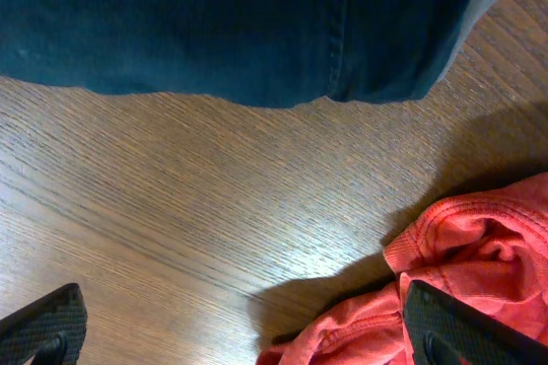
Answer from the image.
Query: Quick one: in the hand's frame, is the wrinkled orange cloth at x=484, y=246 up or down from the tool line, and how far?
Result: down by 2.5 cm
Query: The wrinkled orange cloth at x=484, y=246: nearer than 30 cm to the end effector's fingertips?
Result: yes
